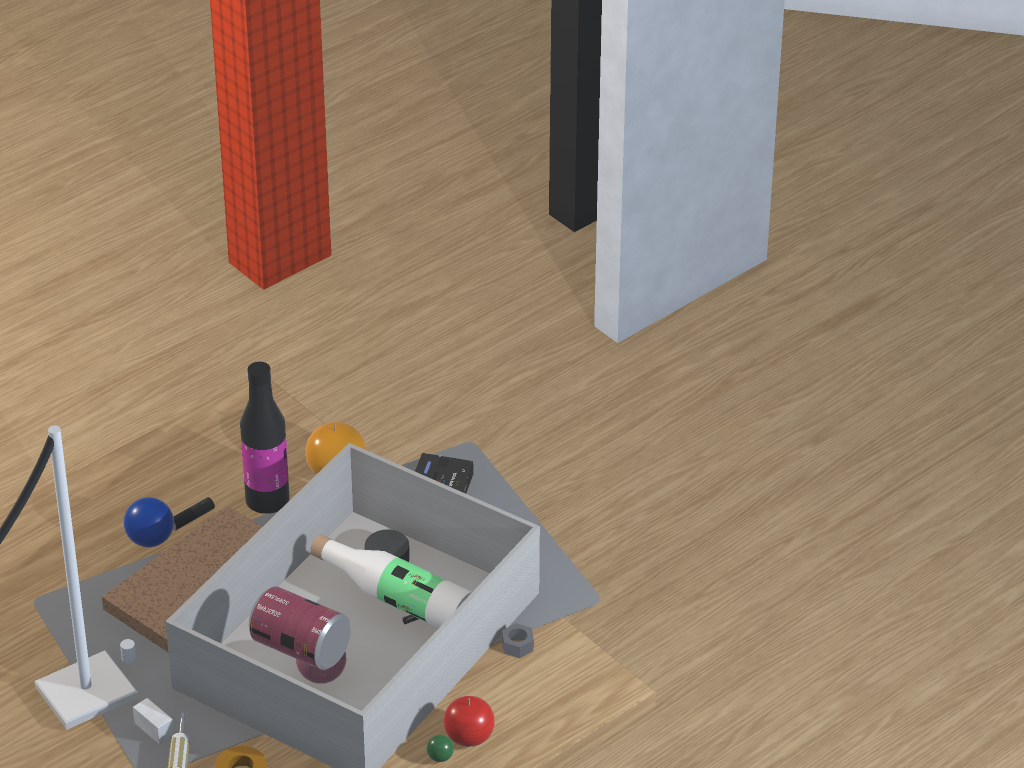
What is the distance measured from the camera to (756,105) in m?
5.394

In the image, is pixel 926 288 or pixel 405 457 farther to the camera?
pixel 926 288

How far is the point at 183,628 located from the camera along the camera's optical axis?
12.841 feet

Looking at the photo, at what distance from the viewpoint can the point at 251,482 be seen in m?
4.221

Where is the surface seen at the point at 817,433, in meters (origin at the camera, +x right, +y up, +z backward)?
(0.515, -0.083, -5.301)

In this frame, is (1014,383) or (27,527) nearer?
(27,527)

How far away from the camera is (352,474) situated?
420.4cm

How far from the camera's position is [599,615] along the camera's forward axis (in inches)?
195.63

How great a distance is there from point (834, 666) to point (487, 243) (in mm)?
1199

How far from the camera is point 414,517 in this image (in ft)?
13.718

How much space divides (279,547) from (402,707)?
32.8cm

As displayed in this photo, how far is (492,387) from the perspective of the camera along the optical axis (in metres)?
5.391

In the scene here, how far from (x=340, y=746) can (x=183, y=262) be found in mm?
1945

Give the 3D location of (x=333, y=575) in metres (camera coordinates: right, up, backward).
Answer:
(-0.236, -0.253, -4.155)

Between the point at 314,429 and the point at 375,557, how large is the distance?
365 millimetres

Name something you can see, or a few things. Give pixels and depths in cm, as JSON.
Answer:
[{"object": "bottle", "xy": [394, 580], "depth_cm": 404.8}, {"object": "cap", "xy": [128, 651], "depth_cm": 402.1}]

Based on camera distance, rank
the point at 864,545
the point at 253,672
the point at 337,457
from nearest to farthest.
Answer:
1. the point at 253,672
2. the point at 337,457
3. the point at 864,545

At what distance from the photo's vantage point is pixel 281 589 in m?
3.956
